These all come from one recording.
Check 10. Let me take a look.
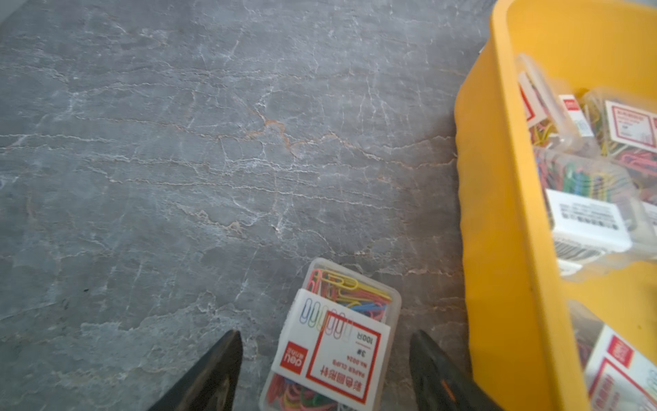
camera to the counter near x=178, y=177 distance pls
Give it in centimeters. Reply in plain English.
The counter near x=178, y=177 is at a depth of 16.1 centimeters.
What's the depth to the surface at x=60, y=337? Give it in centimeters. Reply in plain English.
The estimated depth of the surface at x=60, y=337 from the camera is 12.3 centimeters.
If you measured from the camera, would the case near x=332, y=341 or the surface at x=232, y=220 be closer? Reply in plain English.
Between the case near x=332, y=341 and the surface at x=232, y=220, the one more in the foreground is the case near x=332, y=341.
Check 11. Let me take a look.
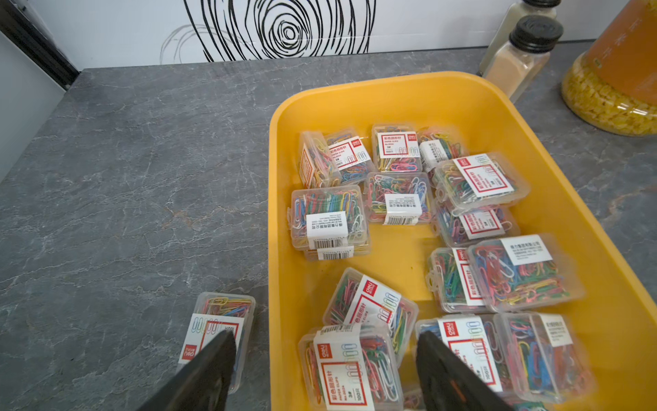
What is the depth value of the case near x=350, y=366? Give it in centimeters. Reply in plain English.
The case near x=350, y=366 lies at roughly 16.3 centimeters from the camera.
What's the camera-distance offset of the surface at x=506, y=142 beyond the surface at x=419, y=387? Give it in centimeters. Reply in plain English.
The extra depth of the surface at x=506, y=142 over the surface at x=419, y=387 is 5.8 centimeters.
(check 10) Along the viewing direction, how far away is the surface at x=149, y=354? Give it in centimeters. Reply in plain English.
The surface at x=149, y=354 has a depth from the camera of 12.3 centimeters.
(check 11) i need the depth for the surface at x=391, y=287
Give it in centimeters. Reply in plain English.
The surface at x=391, y=287 has a depth from the camera of 22.3 centimeters.
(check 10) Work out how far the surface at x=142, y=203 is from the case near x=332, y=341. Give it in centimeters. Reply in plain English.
As the crow flies, the surface at x=142, y=203 to the case near x=332, y=341 is 14.6 centimeters.
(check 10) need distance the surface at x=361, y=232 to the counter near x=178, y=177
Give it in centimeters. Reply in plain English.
From the surface at x=361, y=232 to the counter near x=178, y=177 it is 13.2 centimeters.
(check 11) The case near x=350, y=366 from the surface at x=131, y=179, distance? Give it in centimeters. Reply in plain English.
A straight line from the case near x=350, y=366 to the surface at x=131, y=179 would be 33.8 centimeters long.
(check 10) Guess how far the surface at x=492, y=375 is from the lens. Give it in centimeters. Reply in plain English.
The scene depth at the surface at x=492, y=375 is 10.9 centimeters.
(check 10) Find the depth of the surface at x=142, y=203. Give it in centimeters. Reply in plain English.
The surface at x=142, y=203 sits 15.2 centimeters from the camera.
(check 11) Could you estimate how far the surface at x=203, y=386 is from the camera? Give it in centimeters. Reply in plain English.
The z-distance from the camera to the surface at x=203, y=386 is 7.1 centimeters.
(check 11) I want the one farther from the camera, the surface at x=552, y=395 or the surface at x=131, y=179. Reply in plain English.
Comparing how far the surface at x=552, y=395 and the surface at x=131, y=179 are from the camera, the farther is the surface at x=131, y=179.
